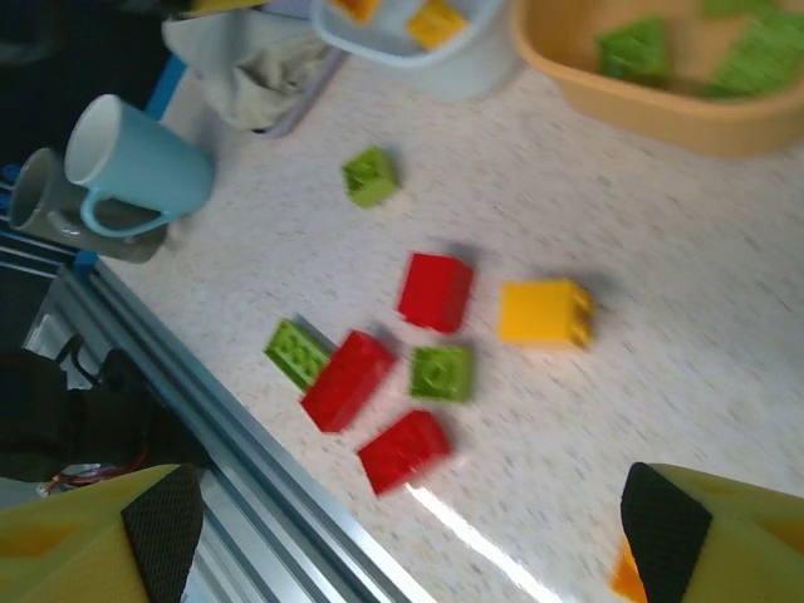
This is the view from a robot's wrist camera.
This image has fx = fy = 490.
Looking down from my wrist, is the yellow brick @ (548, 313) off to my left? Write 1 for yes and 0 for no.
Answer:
0
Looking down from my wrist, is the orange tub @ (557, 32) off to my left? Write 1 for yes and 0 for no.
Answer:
0
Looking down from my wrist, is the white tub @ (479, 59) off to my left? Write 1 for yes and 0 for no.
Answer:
0
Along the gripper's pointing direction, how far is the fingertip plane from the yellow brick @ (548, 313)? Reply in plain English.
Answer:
To be level with the yellow brick @ (548, 313), the gripper must still advance 15.1 cm.
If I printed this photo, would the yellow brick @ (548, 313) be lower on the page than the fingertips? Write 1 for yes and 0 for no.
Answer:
0.
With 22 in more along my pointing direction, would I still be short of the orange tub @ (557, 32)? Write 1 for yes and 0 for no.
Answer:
0
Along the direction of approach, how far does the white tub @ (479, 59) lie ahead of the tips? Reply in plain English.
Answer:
Only counting the approach direction, the white tub @ (479, 59) is forward of the fingertip plane by 25.6 cm.
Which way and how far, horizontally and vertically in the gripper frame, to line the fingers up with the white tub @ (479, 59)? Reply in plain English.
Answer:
To center the white tub @ (479, 59) on the tool axis, the gripper moves 4.2 cm right and 7.5 cm up.
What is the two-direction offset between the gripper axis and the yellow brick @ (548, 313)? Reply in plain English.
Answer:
The in-plane displacement from the gripper axis to the yellow brick @ (548, 313) amounts to 7.0 cm right and 4.0 cm down.
